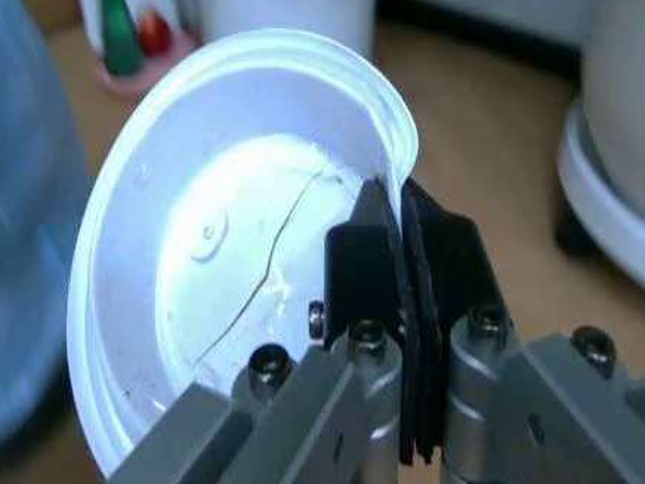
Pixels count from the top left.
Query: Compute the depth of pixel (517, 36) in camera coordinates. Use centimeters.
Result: Roughly 104.0 centimeters.
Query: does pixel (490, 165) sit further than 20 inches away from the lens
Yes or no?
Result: yes
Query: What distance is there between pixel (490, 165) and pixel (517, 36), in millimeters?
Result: Somewhere around 379 millimeters.
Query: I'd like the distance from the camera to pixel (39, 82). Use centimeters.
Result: The camera is 33.2 centimeters from pixel (39, 82).
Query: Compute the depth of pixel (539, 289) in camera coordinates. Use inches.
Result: It's 24.9 inches away.
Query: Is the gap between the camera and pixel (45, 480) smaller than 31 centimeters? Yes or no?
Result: no
